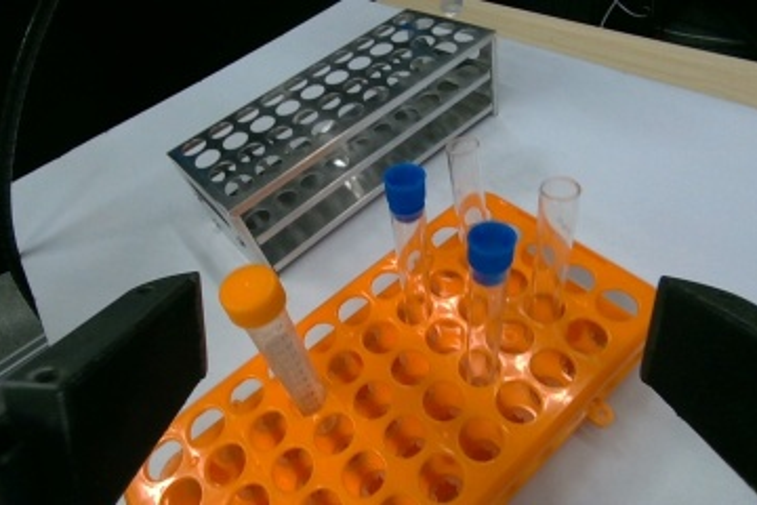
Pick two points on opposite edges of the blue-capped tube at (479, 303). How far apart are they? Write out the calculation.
Physical size ≈ 1.5 cm
Edges: (465, 302), (505, 305)
Size in the image = sqrt((505 - 465)^2 + (305 - 302)^2) = 40 px
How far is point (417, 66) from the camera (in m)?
0.345
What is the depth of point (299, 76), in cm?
36.4
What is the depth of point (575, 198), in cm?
17.0
